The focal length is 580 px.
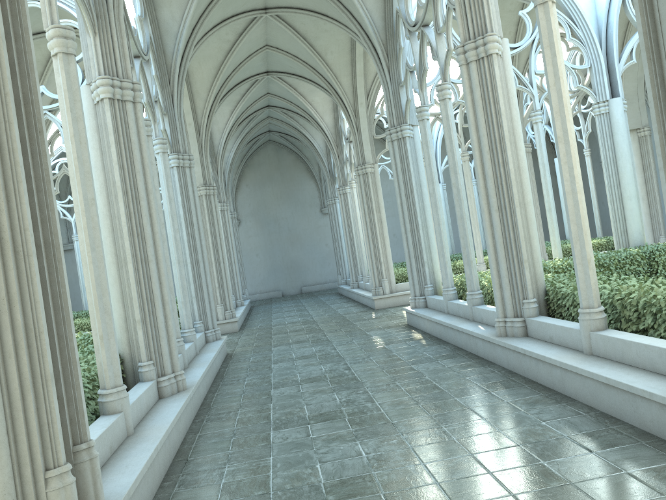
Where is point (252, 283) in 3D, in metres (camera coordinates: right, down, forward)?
(-4.02, 1.66, 28.61)

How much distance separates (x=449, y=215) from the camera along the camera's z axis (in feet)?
83.4

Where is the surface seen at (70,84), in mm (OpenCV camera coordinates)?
(-2349, -1482, 5163)

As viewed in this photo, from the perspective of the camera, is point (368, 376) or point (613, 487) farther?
point (368, 376)

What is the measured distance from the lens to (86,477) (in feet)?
11.1

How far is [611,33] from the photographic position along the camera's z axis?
12.3 metres

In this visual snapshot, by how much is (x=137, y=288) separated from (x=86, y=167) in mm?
1796

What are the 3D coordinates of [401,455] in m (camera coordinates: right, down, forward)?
(0.56, 1.66, 4.67)

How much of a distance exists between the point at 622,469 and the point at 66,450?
3.51 metres

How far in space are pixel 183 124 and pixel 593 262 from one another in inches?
332

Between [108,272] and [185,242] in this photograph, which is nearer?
[108,272]

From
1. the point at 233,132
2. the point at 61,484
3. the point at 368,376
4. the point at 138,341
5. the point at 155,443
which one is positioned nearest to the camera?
the point at 61,484

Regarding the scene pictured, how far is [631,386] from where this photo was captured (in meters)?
4.44

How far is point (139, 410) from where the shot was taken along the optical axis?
5.65m

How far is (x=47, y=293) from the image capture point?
3.37m

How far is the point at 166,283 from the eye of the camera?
686 centimetres

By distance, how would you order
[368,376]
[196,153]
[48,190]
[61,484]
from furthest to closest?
[196,153] > [368,376] > [48,190] > [61,484]

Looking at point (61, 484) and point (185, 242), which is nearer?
point (61, 484)

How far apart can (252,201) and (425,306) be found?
60.4 ft

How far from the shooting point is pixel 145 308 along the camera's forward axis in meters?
6.60

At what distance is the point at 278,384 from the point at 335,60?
1026cm

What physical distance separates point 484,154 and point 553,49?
5.86ft

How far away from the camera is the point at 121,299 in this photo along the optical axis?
6.70 m
